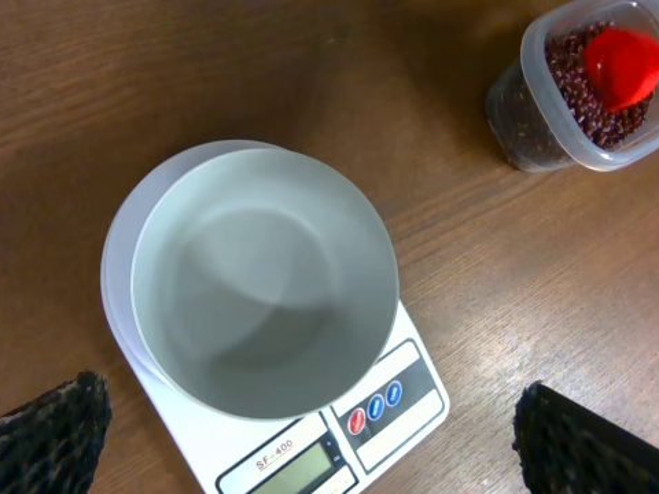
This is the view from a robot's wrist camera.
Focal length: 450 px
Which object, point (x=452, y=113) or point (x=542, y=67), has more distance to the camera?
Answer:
The more distant is point (x=452, y=113).
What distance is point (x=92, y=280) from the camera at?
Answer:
Roughly 24.5 cm.
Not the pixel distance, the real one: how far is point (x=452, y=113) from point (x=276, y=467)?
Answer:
They're about 28.1 cm apart.
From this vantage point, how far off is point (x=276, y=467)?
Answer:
I'd estimate 24.4 cm.
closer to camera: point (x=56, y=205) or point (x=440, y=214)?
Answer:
Going with point (x=56, y=205).
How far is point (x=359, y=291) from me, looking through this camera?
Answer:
About 23.4 cm from the camera.
